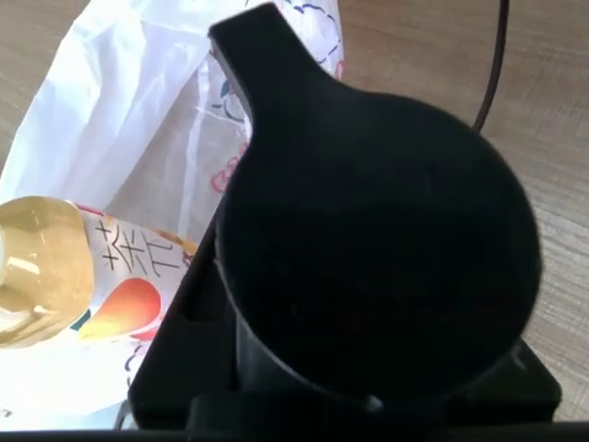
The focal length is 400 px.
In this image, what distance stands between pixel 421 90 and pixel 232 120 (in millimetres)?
139

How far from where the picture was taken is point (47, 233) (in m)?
0.172

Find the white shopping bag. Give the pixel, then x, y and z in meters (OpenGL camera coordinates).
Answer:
[131, 135], at (-0.137, 0.072, -0.329)

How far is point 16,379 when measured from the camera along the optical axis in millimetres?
212

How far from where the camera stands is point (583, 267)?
0.217 metres

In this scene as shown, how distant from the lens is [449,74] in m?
0.272

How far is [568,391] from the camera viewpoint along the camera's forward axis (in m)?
0.205

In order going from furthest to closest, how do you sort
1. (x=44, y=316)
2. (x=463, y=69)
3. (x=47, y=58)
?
(x=47, y=58) > (x=463, y=69) > (x=44, y=316)

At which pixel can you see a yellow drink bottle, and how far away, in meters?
(21, 265), 0.163 meters

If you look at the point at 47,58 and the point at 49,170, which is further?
the point at 47,58

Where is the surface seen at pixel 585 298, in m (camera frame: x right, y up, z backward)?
(0.151, -0.041, -0.212)

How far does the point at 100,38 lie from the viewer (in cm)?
28.7

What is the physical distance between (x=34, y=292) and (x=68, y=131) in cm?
18.9

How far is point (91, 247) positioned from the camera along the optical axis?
0.184 m

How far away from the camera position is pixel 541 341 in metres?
0.214

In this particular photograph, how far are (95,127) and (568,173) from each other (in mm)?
332

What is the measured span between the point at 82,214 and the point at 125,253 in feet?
0.092

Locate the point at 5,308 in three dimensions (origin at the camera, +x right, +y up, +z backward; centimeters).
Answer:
(-12.2, -3.7, -16.2)

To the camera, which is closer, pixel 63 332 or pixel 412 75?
pixel 63 332
